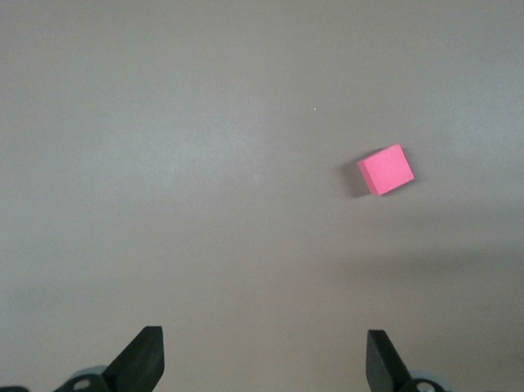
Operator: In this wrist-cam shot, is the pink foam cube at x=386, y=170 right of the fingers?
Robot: yes
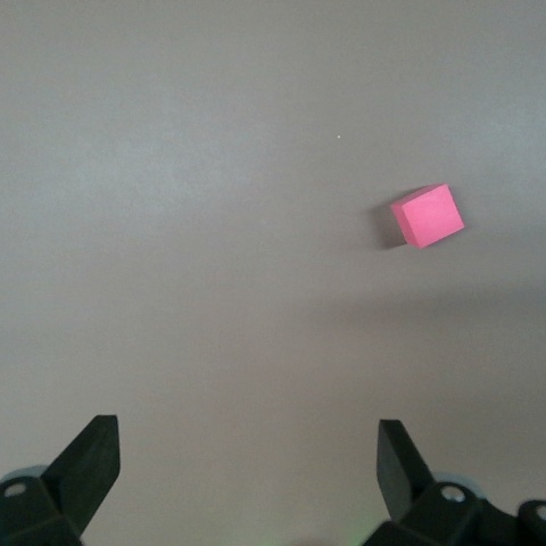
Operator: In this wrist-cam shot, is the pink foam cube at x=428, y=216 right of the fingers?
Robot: yes
